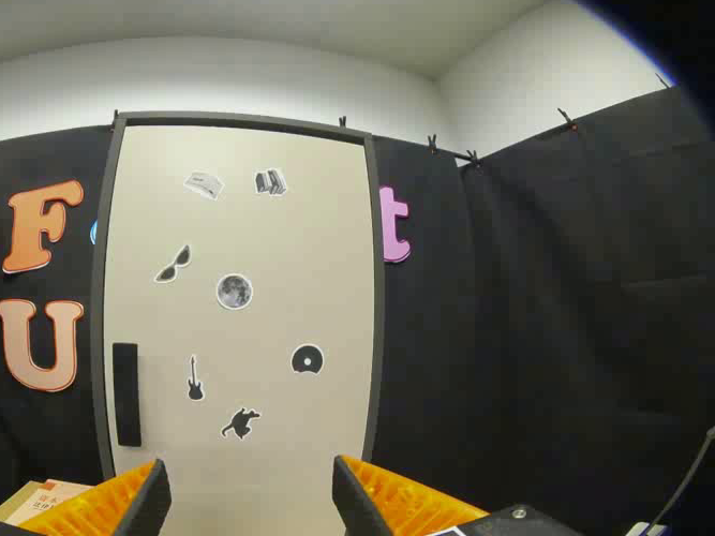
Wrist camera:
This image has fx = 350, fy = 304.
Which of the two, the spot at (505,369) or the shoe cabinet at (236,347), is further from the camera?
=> spot at (505,369)
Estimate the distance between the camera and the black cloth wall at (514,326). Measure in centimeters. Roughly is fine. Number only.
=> 98
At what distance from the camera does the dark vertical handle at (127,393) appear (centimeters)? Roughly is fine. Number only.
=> 30
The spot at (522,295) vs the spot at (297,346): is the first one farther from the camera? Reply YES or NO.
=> YES
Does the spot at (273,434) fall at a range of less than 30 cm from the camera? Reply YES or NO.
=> NO
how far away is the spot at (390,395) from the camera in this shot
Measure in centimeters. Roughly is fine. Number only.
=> 106
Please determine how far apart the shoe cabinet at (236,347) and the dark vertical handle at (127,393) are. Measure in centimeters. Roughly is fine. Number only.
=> 14
